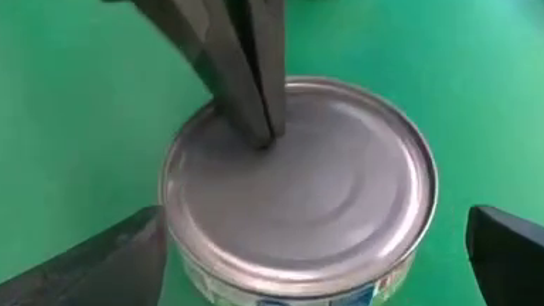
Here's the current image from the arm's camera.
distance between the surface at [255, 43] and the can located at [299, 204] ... 5.2 centimetres
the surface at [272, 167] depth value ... 14.5 centimetres
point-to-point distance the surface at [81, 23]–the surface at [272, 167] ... 18.7 centimetres
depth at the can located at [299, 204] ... 13.8 centimetres
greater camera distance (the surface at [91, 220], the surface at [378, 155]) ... the surface at [91, 220]
